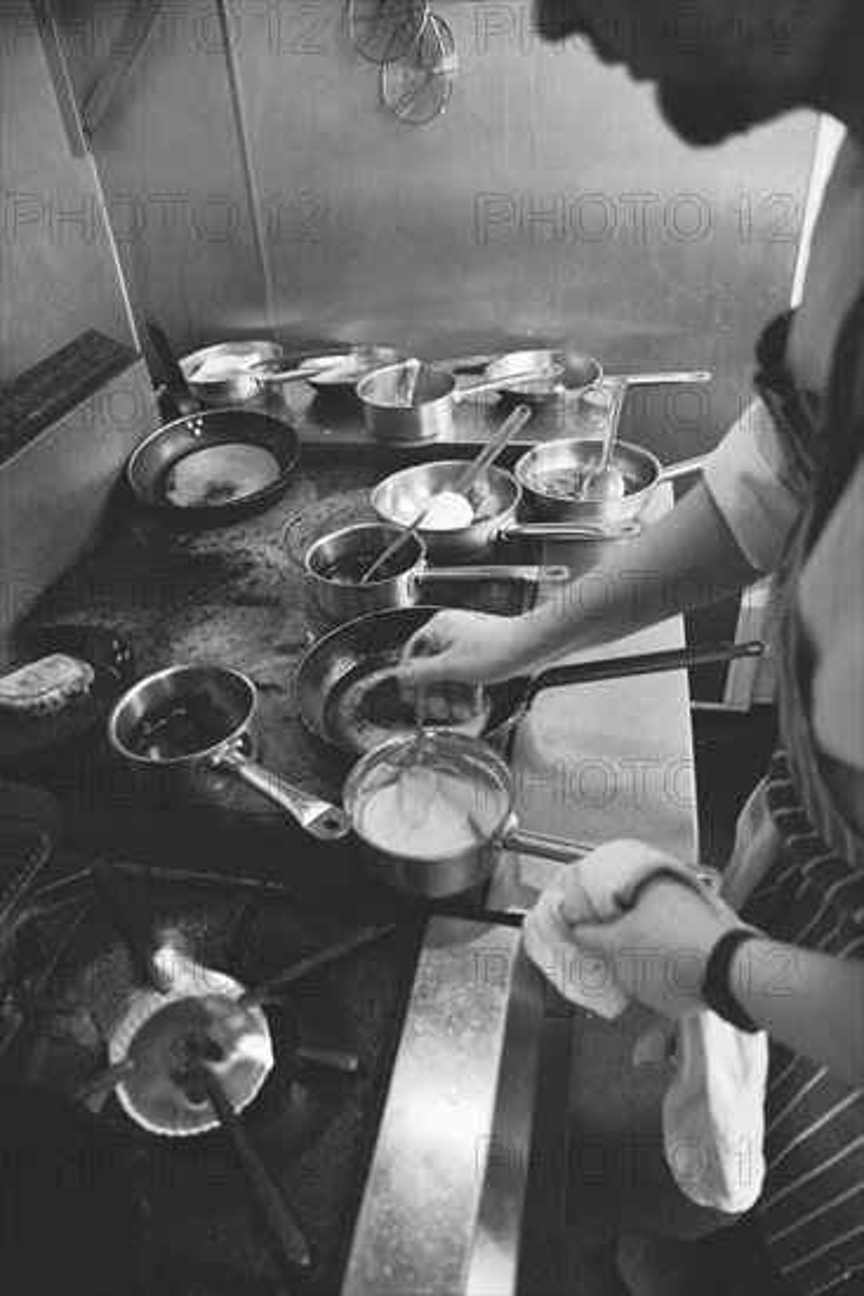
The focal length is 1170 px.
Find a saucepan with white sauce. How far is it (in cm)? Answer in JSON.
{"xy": [446, 818], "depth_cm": 101.6}
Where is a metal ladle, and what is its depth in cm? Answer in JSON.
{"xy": [606, 470], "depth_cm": 155.7}
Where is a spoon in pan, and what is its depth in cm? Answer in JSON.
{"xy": [417, 774], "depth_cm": 104.6}
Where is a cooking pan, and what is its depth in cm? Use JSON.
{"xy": [375, 698], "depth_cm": 122.9}
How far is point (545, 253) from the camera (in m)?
1.82
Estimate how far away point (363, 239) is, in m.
1.88
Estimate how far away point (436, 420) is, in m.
1.64
